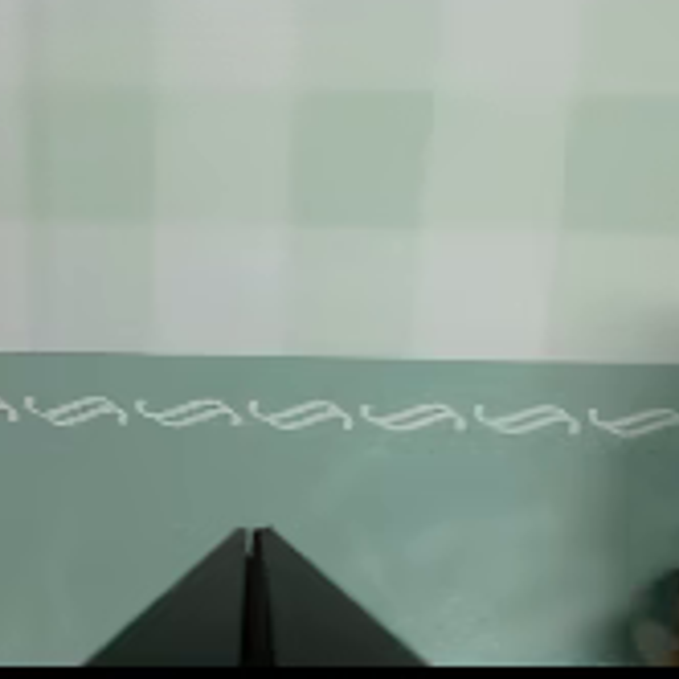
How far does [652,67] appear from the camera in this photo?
28.2cm

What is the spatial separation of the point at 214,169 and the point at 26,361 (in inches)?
3.28

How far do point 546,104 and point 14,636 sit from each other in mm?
240

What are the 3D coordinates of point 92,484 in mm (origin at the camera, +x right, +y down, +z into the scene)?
(-80, 47, 295)

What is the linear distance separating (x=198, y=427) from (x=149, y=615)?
15.0 centimetres

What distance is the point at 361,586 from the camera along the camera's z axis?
31.0 centimetres

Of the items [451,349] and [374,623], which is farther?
[451,349]

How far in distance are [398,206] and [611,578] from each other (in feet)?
0.461

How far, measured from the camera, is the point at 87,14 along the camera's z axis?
26.6 cm

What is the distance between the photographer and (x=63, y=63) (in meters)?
0.268

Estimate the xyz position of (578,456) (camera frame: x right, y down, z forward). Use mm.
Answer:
(75, 37, 303)

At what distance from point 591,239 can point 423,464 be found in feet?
0.279

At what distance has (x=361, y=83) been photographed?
0.275 m

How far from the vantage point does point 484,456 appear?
301 mm

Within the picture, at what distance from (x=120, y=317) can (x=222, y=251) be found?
0.123 ft

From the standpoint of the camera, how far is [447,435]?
299 millimetres

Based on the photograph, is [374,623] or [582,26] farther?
[582,26]

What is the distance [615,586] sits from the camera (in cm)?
31.4

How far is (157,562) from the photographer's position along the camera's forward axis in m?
0.303

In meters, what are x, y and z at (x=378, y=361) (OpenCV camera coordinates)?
(0.012, 0.007, 0.293)
